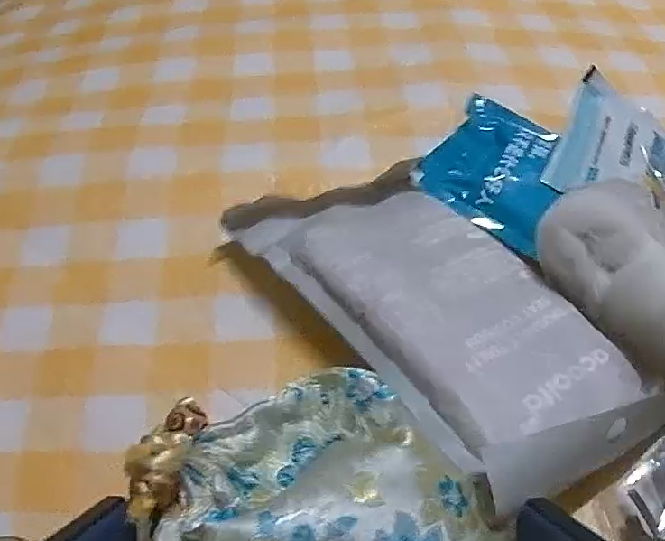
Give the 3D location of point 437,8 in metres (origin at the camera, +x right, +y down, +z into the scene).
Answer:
(0.060, -0.154, 0.369)

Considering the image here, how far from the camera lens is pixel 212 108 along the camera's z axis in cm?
30.3

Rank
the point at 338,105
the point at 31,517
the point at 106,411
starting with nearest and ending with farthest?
1. the point at 31,517
2. the point at 106,411
3. the point at 338,105

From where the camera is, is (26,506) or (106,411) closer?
(26,506)

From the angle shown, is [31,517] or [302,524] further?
[31,517]

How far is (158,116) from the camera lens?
0.987 ft

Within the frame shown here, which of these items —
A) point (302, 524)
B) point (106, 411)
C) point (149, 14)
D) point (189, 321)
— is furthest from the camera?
point (149, 14)

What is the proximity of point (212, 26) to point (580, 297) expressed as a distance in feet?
0.869

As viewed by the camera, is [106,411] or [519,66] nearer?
[106,411]

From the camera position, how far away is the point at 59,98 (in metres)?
0.318

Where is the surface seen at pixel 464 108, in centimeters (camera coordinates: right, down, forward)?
(6.0, -7.5, 29.9)

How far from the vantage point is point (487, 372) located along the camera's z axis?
17.4cm

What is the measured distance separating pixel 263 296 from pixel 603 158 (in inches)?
5.55

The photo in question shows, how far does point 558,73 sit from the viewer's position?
32.2cm

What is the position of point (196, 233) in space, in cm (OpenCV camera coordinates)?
(-5.1, -1.4, 24.9)

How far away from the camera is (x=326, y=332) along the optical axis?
21.7cm

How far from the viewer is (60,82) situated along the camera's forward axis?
33.0cm

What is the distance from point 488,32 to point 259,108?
5.50 inches

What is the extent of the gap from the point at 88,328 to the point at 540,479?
0.154 m

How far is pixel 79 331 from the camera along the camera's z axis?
22.0cm

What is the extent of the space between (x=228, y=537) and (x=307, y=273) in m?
0.099

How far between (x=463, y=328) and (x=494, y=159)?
0.299 ft

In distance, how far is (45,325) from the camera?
22.1 cm
